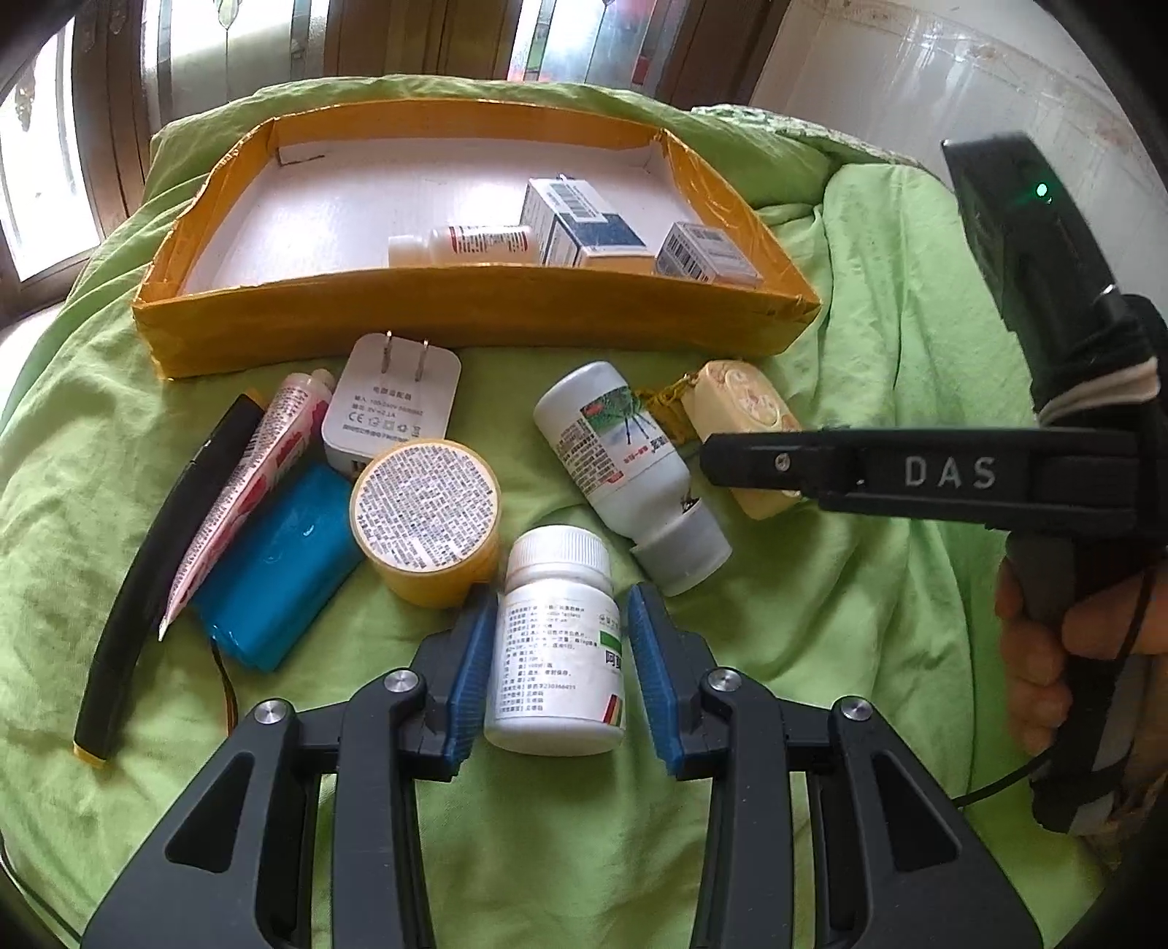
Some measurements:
the charger plug at (390, 409) z distance from camera - 13.5 centimetres.
true length of the larger white bottle at (614, 453) - 7.9 centimetres.
closest between the yellow tray at (466, 322) and the yellow tin at (426, 519) - The yellow tin.
farther target (the white pill bottle at (558, 643), the green bedcover at (862, 628)) - The green bedcover.
the larger white bottle at (614, 453) z distance from camera - 13.7 centimetres.
